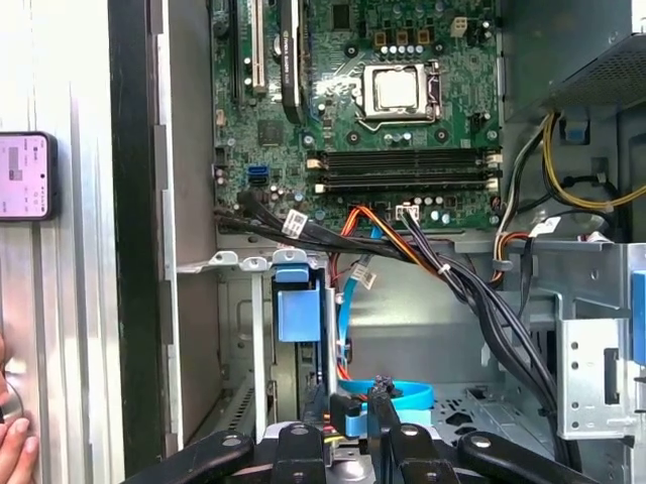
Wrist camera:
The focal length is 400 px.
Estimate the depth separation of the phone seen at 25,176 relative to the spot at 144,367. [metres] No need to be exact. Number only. 0.16
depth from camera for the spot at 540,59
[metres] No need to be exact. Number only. 0.29
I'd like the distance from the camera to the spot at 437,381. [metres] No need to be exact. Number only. 0.37
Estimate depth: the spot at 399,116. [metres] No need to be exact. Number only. 0.34
